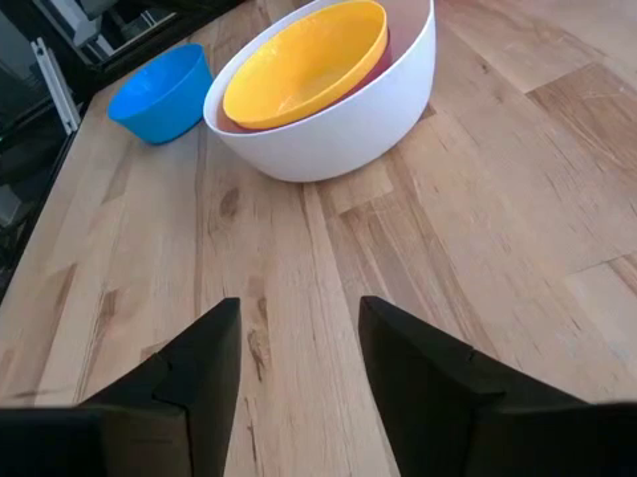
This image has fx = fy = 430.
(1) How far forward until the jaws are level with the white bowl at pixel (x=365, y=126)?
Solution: Roughly 15.3 cm.
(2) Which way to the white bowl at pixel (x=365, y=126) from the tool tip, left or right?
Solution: Right.
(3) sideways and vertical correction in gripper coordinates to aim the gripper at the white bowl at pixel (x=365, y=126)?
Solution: Right by 4.8 cm, then up by 3.1 cm.
